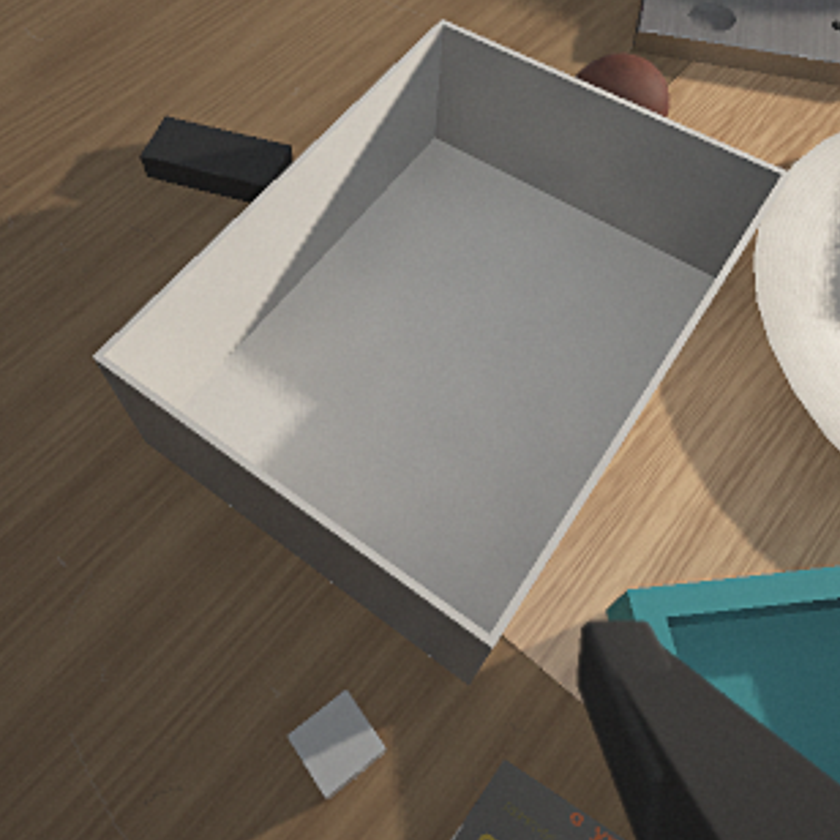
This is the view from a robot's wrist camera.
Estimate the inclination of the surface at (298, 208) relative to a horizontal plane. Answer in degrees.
90°
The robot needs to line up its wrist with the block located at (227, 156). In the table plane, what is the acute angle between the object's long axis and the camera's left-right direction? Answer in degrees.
17°
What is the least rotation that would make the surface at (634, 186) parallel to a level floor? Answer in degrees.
90°
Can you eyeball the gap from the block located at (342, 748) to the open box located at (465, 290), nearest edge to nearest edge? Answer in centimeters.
2.5 centimetres
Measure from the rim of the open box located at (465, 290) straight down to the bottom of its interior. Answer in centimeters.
5.9 centimetres
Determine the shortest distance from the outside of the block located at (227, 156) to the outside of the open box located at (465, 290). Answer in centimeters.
3.2 centimetres
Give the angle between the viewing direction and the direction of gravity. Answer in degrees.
26°
